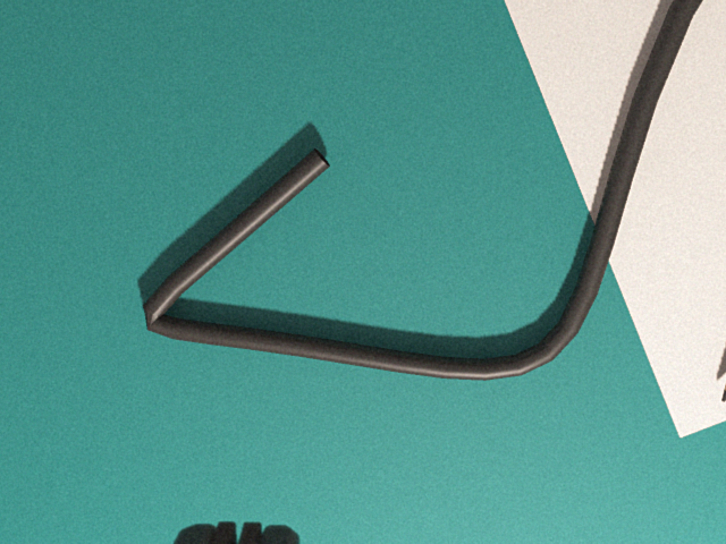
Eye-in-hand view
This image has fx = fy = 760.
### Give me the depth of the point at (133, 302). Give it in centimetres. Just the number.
20.4

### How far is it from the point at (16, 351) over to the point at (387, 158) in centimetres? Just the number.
11.4

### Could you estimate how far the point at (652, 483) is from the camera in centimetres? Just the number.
21.0

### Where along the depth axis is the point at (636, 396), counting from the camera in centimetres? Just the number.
20.4

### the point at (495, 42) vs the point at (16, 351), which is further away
point at (16, 351)

